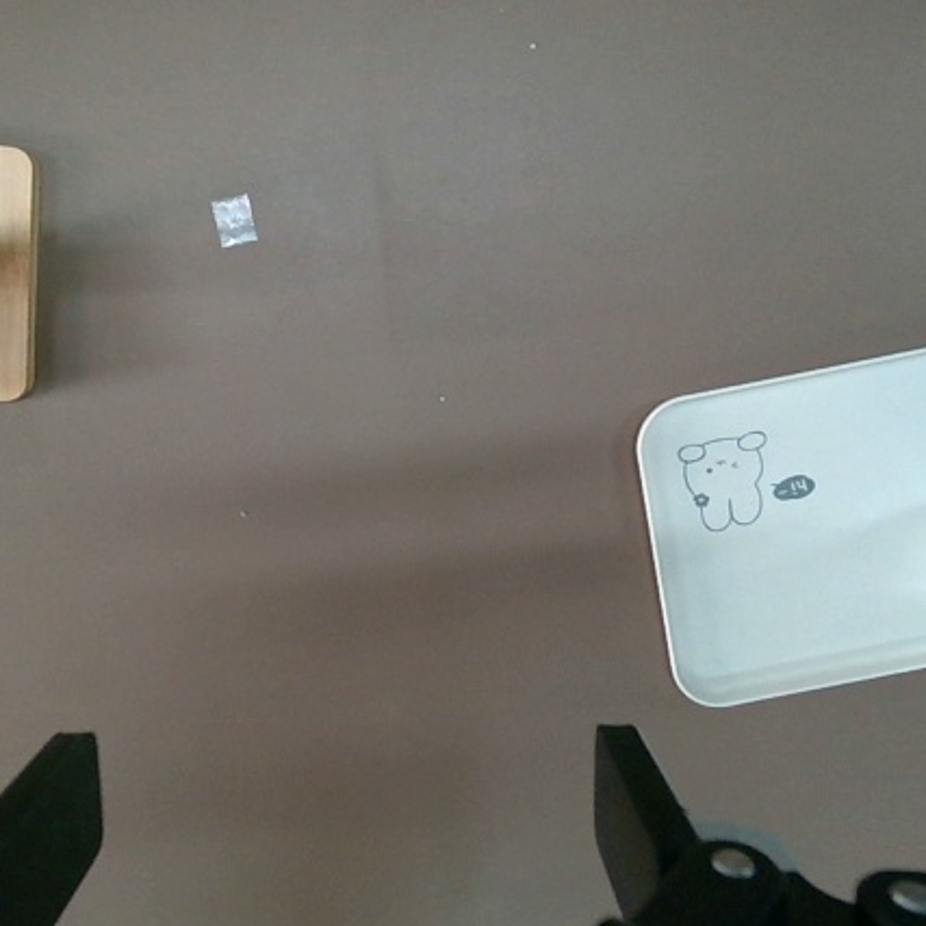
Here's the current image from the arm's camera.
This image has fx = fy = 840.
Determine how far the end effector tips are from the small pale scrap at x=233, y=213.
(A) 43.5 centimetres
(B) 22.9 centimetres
(A) 43.5 centimetres
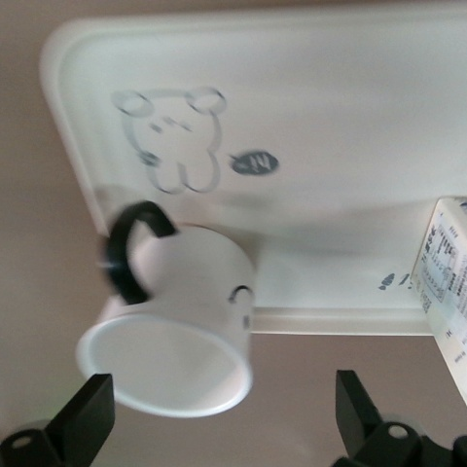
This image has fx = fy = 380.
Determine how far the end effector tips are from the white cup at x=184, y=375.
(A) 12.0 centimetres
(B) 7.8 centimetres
(B) 7.8 centimetres
